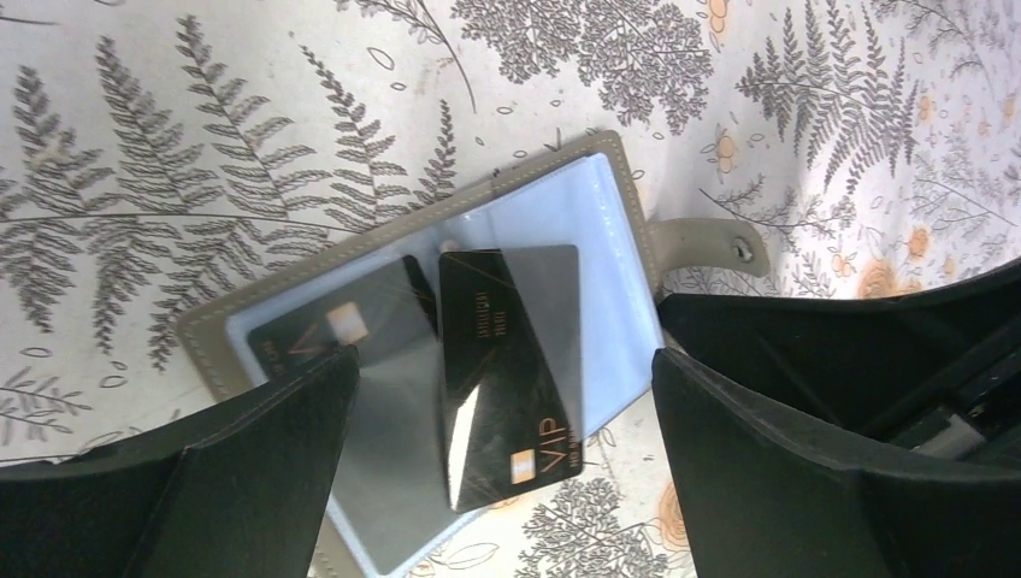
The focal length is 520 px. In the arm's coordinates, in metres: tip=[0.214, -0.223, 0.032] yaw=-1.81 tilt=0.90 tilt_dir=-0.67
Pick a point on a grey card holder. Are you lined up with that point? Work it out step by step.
Grey card holder: pixel (388, 523)
Spot straight below the gripper: (479, 348)
Offset right in the picture ≈ -0.029 m
Offset up in the picture ≈ -0.054 m
Picture right, in the arm's axes = (cos(yaw), sin(yaw)) = (cos(-1.81), sin(-1.81)) = (-0.237, -0.972)
Picture up, in the arm's axes = (-sin(yaw), cos(yaw)) = (0.972, -0.237)
Move = offset right · picture right + offset up · picture up = -0.029 · (-0.237, -0.972) + (-0.054) · (0.972, -0.237) = (-0.046, 0.041) m
Target = tip + move = (0.214, -0.223) + (-0.046, 0.041) = (0.168, -0.182) m
Distance to move = √((-0.046)² + 0.041²) = 0.062 m
Lined up (within 0.02 m)? 0.062 ≥ 0.02, so no
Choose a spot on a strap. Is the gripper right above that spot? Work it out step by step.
Strap: pixel (721, 243)
Spot straight below the gripper: (479, 348)
Offset right in the picture ≈ 0.100 m
Offset up in the picture ≈ 0.035 m
Picture right, in the arm's axes = (cos(yaw), sin(yaw)) = (cos(-1.81), sin(-1.81)) = (-0.237, -0.972)
Picture up, in the arm's axes = (-sin(yaw), cos(yaw)) = (0.972, -0.237)
Move = offset right · picture right + offset up · picture up = 0.100 · (-0.237, -0.972) + 0.035 · (0.972, -0.237) = (0.010, -0.105) m
Target = tip + move = (0.214, -0.223) + (0.010, -0.105) = (0.224, -0.328) m
Distance to move = √(0.010² + (-0.105)²) = 0.105 m
Lined up (within 0.02 m)? 0.105 ≥ 0.02, so no
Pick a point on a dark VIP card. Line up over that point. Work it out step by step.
Dark VIP card: pixel (508, 289)
Spot straight below the gripper: (479, 348)
Offset right in the picture ≈ 0.011 m
Offset up in the picture ≈ 0.019 m
Picture right, in the arm's axes = (cos(yaw), sin(yaw)) = (cos(-1.81), sin(-1.81)) = (-0.237, -0.972)
Picture up, in the arm's axes = (-sin(yaw), cos(yaw)) = (0.972, -0.237)
Move = offset right · picture right + offset up · picture up = 0.011 · (-0.237, -0.972) + 0.019 · (0.972, -0.237) = (0.016, -0.015) m
Target = tip + move = (0.214, -0.223) + (0.016, -0.015) = (0.230, -0.238) m
Distance to move = √(0.016² + (-0.015)²) = 0.022 m
Already lined up (within 0.02 m)? 0.022 ≥ 0.02, so no
